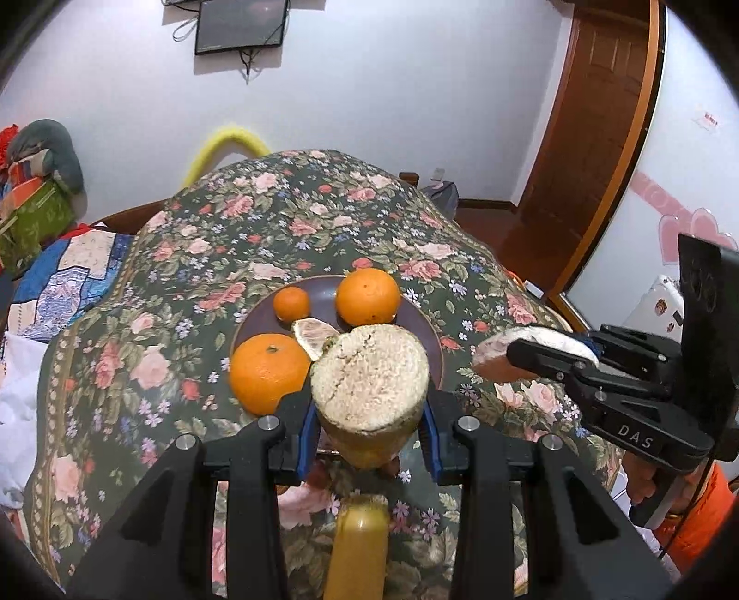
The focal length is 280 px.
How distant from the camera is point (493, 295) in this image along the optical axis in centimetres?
37.2

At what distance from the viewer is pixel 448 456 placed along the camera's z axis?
2.60 inches

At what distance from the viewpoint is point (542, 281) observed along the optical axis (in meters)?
1.549

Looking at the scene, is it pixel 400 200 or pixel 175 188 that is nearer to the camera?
pixel 400 200

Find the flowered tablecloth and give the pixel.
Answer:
(116, 369)

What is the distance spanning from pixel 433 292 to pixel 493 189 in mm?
2071

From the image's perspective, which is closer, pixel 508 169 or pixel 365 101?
pixel 365 101

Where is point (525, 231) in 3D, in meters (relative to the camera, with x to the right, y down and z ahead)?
(1.267, -0.536, 2.031)

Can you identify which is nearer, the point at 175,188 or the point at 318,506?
the point at 318,506

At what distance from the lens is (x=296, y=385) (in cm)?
18.6

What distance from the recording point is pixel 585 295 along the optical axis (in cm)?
110.5

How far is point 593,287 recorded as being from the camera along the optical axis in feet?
3.460

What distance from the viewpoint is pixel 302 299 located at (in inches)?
10.61

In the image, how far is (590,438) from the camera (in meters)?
0.213

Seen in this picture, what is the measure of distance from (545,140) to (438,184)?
1.065 meters

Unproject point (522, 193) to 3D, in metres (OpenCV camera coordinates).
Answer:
(1.255, -0.861, 2.002)

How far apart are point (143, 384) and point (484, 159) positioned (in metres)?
2.148

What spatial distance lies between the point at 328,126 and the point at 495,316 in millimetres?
1329
